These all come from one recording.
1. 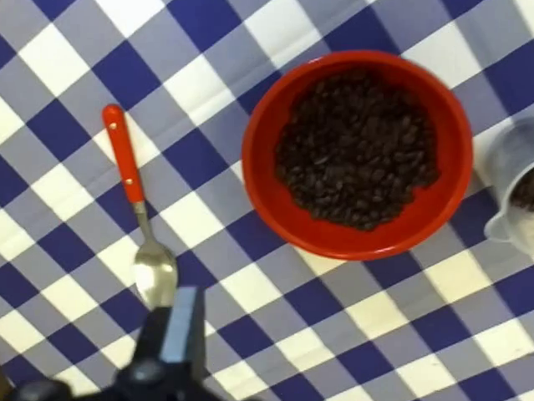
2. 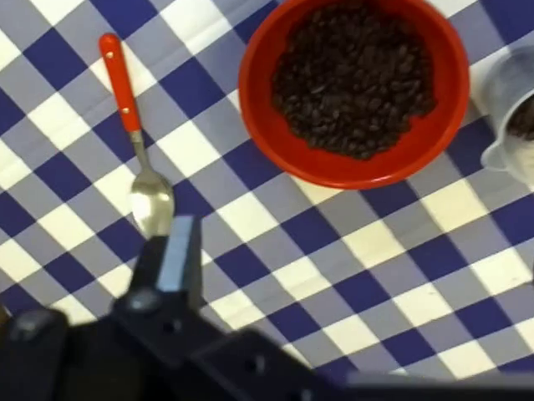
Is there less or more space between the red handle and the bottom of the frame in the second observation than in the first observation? More.
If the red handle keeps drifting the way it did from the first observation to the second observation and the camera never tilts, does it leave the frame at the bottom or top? Top.
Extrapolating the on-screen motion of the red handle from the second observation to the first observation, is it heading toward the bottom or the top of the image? The bottom.
